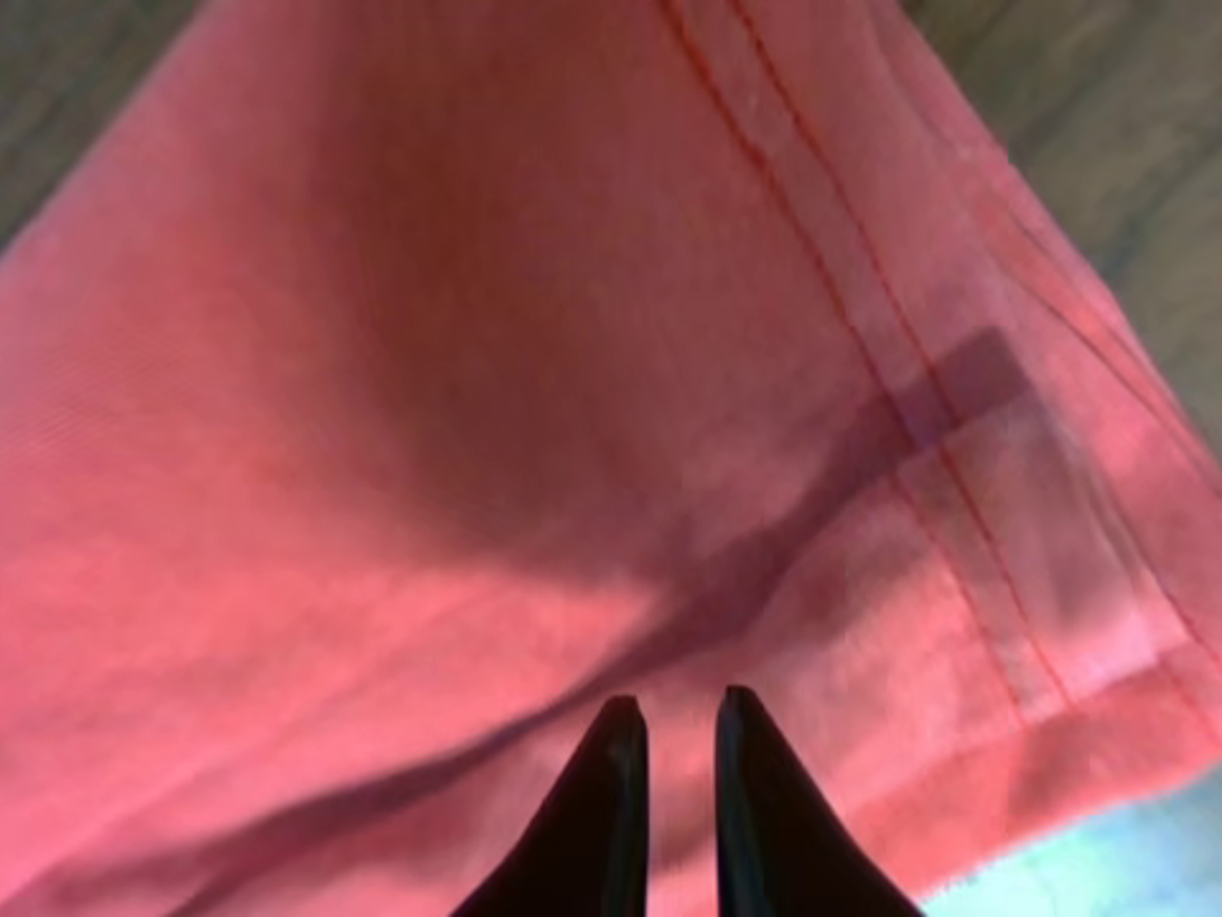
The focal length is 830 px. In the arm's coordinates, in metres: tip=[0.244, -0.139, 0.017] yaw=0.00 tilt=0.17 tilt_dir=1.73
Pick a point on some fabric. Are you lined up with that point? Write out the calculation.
Fabric: pixel (538, 368)
Going straight down, the gripper lands at: (679, 663)
Gap right in the image ≈ -0.019 m
Gap up in the image ≈ 0.041 m
Image right, in the arm's axes = (cos(yaw), sin(yaw)) = (cos(0.00), sin(0.00)) = (1.000, 0.000)
Image up, in the arm's axes = (-sin(yaw), cos(yaw)) = (0.000, 1.000)
Move = gap right * image right + gap up * image up = -0.019 * (1.000, 0.000) + 0.041 * (0.000, 1.000) = (-0.019, 0.041) m
Target = tip + move = (0.244, -0.139) + (-0.019, 0.041) = (0.225, -0.098) m
Distance to move = sqrt((-0.019)^2 + 0.041^2) = 0.045 m
Lined up (within 0.02 m)? 0.045 >= 0.02, so no
